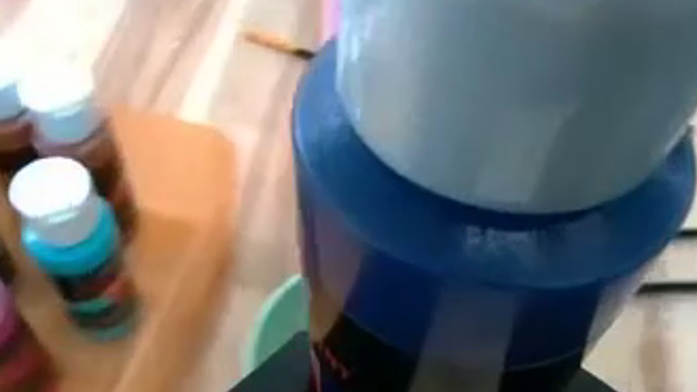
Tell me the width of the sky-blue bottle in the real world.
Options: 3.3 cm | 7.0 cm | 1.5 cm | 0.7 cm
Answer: 3.3 cm
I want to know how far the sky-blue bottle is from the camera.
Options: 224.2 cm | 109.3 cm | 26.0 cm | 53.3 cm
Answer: 26.0 cm
